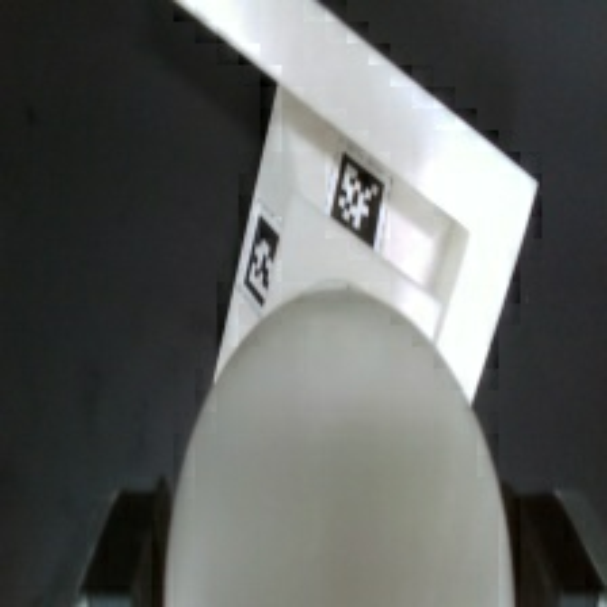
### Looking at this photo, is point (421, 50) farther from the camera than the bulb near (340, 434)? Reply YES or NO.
YES.

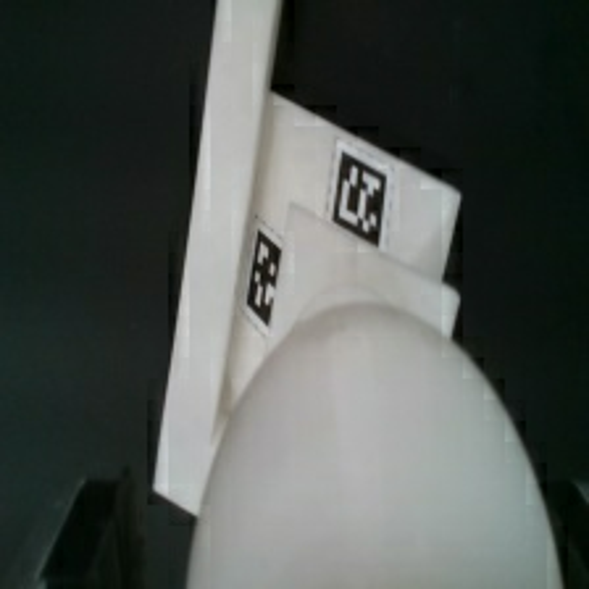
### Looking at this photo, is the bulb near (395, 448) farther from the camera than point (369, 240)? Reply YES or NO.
NO.

